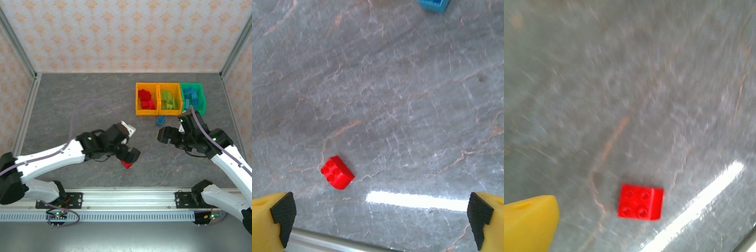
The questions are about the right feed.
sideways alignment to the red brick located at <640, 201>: 2 centimetres to the left
